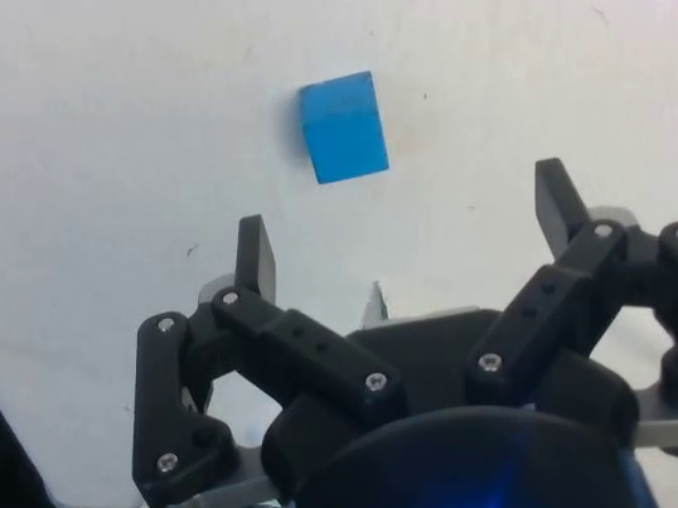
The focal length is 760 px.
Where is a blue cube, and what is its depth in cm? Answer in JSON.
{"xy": [343, 131], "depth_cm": 49.6}
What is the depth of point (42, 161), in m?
0.565
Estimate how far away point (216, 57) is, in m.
0.513
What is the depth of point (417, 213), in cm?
60.0
